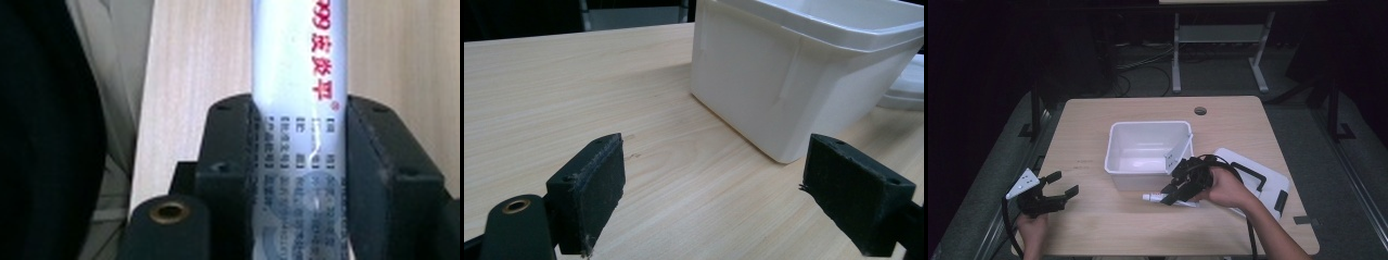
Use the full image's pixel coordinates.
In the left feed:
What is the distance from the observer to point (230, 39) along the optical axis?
26.2cm

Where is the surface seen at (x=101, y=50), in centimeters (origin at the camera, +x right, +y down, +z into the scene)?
(-9.8, -6.2, 37.6)

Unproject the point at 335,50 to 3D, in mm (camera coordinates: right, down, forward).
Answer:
(21, -16, 96)

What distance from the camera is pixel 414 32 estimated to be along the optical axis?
0.243 m

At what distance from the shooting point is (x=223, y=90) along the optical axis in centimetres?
25.4

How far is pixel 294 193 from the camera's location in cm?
8.5

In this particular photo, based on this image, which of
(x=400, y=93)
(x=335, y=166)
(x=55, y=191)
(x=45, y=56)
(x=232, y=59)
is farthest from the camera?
(x=45, y=56)

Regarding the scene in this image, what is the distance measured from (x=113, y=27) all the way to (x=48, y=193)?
135 mm

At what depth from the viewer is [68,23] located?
14.77 inches

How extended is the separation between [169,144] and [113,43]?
0.155 meters

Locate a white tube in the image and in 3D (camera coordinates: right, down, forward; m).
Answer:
(304, 88), at (0.014, -0.008, 0.093)

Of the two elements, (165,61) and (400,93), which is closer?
(400,93)

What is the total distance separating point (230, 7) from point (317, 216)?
20.2cm

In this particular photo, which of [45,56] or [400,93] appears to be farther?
[45,56]

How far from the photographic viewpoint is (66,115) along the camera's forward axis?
0.332 metres

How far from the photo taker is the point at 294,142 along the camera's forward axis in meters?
0.090

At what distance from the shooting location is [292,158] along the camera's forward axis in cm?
8.9
